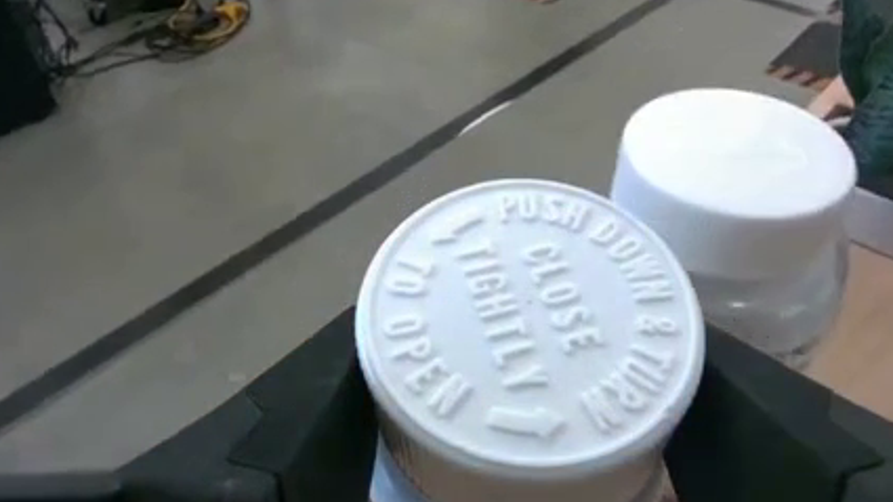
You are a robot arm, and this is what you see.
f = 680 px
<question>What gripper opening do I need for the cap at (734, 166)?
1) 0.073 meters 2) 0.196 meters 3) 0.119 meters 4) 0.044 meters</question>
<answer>4)</answer>
